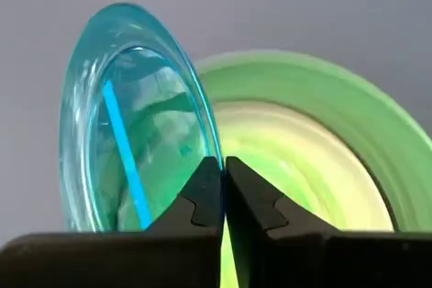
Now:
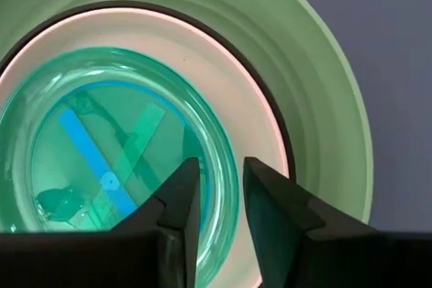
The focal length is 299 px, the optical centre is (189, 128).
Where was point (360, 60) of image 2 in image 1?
out of view
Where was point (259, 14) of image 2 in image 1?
[372, 127]
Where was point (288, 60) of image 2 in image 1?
[396, 166]
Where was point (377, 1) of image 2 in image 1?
out of view
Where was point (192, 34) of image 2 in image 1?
[319, 135]
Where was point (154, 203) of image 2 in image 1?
on the gripper
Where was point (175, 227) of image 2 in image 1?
on the gripper
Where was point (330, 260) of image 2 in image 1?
on the gripper
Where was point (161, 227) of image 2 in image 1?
on the gripper
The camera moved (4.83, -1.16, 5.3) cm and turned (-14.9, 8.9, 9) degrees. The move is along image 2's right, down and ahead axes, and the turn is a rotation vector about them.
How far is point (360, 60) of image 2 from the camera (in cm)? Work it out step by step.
In image 1: out of view, so can't triangulate
Depth ≈ 16.2 cm
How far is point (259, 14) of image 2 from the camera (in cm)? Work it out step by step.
In image 1: (372, 127)
Lens distortion: small
With the camera's turn undone = (372, 127) rotated by (14.9, -8.9, -9) degrees = (312, 26)
Disparity in x = 312 − 259 = 53 px
Pixels from centre = 312 − 189 = 123 px
Depth = (focal length × move right − pixels from centre × move ahead) ÷ disparity = (299 × 4.83 − 123 × 5.3) ÷ 53 = (1444.17 − 651.9) ÷ 53 = 792.27 ÷ 53 = 14.9 cm
